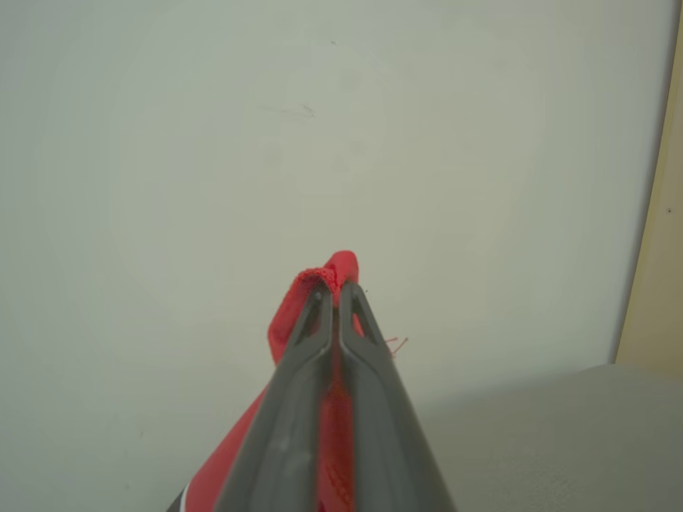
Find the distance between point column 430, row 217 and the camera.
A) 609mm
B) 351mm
A
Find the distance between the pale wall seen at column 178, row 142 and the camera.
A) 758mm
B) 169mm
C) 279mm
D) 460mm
D
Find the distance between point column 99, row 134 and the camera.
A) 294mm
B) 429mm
B
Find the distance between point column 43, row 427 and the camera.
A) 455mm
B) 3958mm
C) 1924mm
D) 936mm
A
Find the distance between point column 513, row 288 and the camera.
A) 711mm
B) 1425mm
A
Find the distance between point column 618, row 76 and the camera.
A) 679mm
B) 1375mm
A
